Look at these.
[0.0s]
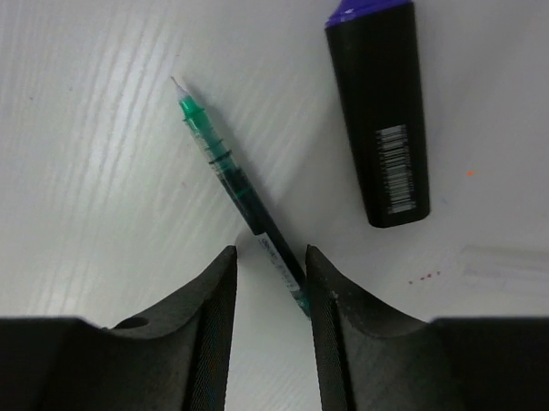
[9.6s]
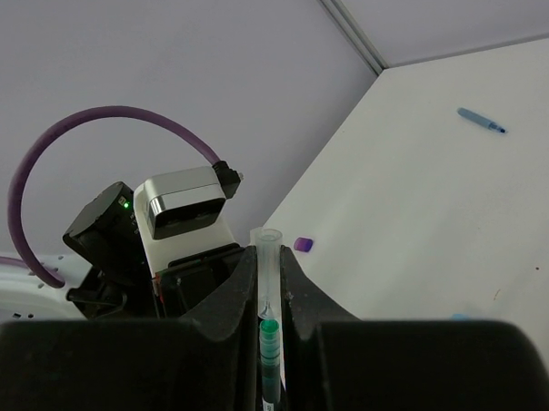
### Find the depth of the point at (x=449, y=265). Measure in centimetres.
41.9

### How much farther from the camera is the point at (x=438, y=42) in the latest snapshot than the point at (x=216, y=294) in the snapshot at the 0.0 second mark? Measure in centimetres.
61.4

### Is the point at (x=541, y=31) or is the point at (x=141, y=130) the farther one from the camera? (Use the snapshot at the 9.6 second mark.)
point at (x=141, y=130)

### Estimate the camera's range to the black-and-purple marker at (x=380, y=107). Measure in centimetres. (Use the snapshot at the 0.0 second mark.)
11.5

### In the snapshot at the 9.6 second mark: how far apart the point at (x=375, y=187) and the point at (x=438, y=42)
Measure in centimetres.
35.7

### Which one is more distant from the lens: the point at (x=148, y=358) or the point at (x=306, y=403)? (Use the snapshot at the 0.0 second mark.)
point at (x=306, y=403)

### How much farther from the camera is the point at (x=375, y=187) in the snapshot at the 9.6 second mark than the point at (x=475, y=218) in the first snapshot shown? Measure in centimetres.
46.2

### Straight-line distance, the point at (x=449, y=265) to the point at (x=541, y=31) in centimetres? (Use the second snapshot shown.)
42.7

